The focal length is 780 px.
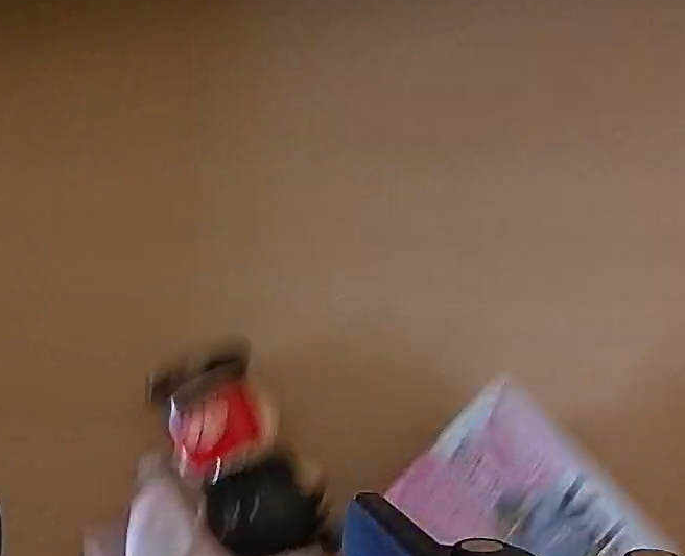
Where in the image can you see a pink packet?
[527, 484]

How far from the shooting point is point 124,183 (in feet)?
0.874

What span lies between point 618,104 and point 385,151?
0.273 feet

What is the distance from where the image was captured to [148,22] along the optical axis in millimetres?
281

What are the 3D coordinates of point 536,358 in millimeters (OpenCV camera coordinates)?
(60, 24, 234)

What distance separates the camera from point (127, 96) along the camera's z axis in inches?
10.80

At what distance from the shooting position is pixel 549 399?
231 millimetres

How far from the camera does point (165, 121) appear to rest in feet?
0.885

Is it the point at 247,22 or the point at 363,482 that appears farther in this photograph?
the point at 247,22

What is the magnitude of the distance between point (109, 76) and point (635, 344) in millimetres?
207

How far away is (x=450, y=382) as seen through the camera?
0.769 feet

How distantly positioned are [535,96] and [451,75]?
0.029 m

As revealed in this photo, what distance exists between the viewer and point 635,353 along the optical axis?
0.761ft

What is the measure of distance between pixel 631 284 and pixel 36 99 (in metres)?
0.225

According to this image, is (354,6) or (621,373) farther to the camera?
(354,6)

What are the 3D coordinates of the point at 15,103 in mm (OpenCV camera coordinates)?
(-125, -71, 281)

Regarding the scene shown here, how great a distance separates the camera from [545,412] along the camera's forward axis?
0.754ft
